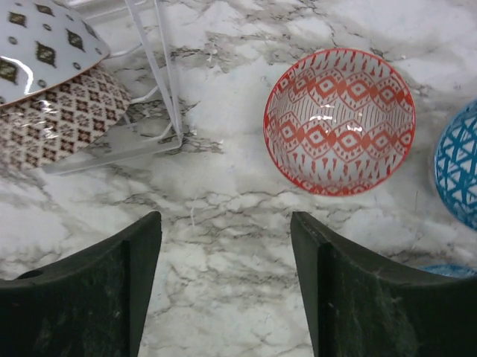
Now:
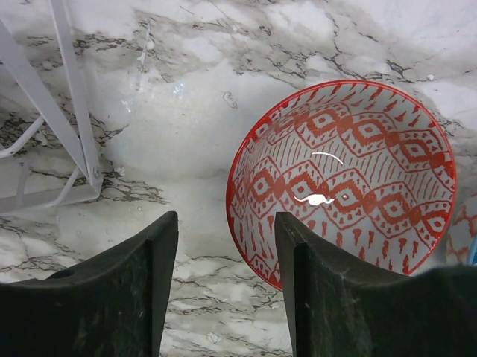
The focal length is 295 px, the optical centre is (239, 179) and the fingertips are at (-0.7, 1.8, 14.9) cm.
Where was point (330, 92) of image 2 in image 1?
[324, 58]
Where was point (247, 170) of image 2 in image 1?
[276, 117]
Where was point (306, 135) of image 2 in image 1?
[316, 97]
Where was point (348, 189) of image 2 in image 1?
[350, 135]
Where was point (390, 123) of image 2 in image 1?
[369, 79]
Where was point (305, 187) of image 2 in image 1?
[319, 135]
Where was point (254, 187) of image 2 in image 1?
[282, 131]
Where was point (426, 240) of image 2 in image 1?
[401, 151]
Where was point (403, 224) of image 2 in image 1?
[387, 148]
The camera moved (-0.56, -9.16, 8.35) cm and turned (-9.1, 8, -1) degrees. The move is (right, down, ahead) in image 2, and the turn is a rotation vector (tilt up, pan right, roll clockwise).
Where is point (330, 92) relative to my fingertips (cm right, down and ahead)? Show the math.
Same point in image 1: (324, 58)
Lens distortion: small
With the camera's turn undone = (324, 58) rotated by (9.1, -8, 1) degrees = (288, 5)
Disparity in y = 5 − 92 = -87 px
Pixels from centre = 5 − 179 = -174 px
Depth = (focal length × move down − pixels from centre × move ahead) ÷ disparity = (295 × (-9.16) − (-174) × 8.35) ÷ (-87) = (-2702.2 − (-1452.9)) ÷ (-87) = -1249.3 ÷ (-87) = 14.4 cm
Right of the camera = (x − centre x) × depth ÷ focal length = (330 − 239) × 14.4 ÷ 295 = 4.4 cm
Down from the camera = (y − centre y) × depth ÷ focal length = (92 − 179) × 14.4 ÷ 295 = -4.2 cm
Offset = (right, down, depth) − fingertips = (4.4, -4.2, 14.4) − (-0.7, 1.8, 14.9) = (5.1, -6.0, -0.5) cm
Between the fingers? no
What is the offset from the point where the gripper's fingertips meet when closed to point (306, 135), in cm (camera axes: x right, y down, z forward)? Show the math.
Same point in image 1: (316, 97)
Lens distortion: small
With the camera's turn undone = (316, 97) rotated by (9.1, -8, 1) degrees = (278, 48)
Disparity in y = 48 − 135 = -87 px
Pixels from centre = 48 − 179 = -131 px
Depth = (focal length × move down − pixels from centre × move ahead) ÷ disparity = (295 × (-9.16) − (-131) × 8.35) ÷ (-87) = (-2702.2 − (-1093.85)) ÷ (-87) = -1608.35 ÷ (-87) = 18.5 cm
Right of the camera = (x − centre x) × depth ÷ focal length = (306 − 239) × 18.5 ÷ 295 = 4.2 cm
Down from the camera = (y − centre y) × depth ÷ focal length = (135 − 179) × 18.5 ÷ 295 = -2.8 cm
Offset = (right, down, depth) − fingertips = (4.2, -2.8, 18.5) − (-0.7, 1.8, 14.9) = (4.9, -4.6, 3.6) cm
Between the fingers? no
